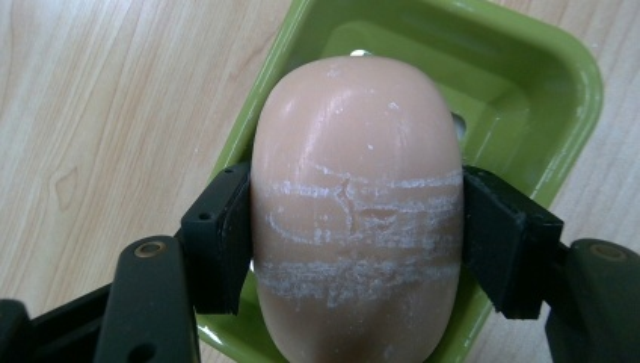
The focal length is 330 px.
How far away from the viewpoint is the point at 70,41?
14.8cm

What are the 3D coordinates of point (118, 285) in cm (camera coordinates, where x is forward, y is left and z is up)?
(5.7, 3.5, -1.8)

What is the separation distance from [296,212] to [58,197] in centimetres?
14.2

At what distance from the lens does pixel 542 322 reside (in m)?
0.118

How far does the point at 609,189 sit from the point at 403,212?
0.316ft

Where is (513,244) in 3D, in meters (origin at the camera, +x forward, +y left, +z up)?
(0.064, -0.038, -0.012)

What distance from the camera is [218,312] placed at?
69 mm

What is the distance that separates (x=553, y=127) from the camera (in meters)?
0.090

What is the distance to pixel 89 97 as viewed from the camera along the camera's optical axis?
0.147 meters

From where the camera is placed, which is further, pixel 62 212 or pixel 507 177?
pixel 62 212

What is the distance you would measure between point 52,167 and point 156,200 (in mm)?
55

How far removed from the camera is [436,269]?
74 mm

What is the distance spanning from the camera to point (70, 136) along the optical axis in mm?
149

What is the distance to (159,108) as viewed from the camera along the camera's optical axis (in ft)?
0.466

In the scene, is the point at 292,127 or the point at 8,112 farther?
the point at 8,112

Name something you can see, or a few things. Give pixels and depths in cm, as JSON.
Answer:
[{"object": "green soap dish", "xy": [529, 91], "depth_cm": 9.8}]

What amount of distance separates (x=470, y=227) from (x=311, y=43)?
7.1 centimetres
